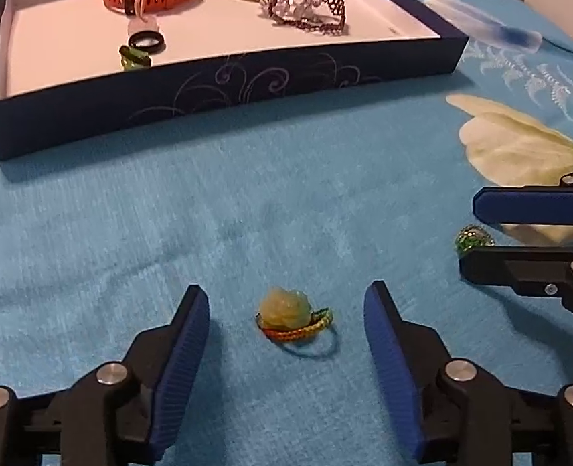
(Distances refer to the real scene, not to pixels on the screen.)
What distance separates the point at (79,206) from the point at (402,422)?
I get 136 millimeters.
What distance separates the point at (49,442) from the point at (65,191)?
I get 111 millimeters.
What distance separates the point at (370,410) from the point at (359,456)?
I get 17 millimeters.
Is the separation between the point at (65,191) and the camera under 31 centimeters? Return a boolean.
True
